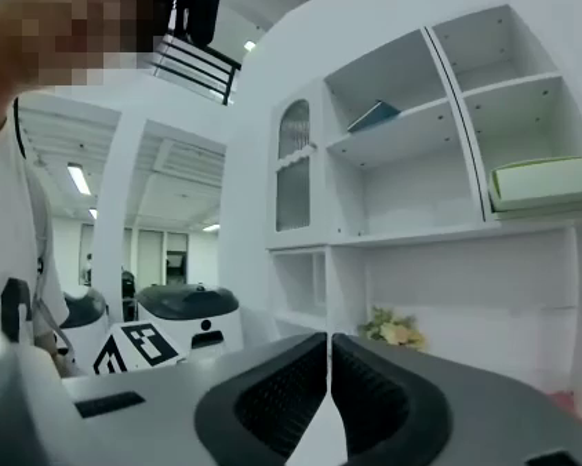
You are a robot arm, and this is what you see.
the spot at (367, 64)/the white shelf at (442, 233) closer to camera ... The white shelf at (442, 233)
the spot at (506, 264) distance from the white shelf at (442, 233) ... 29.0 centimetres
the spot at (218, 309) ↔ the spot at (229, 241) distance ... 71.4 centimetres
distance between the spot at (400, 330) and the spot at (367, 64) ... 90.7 centimetres
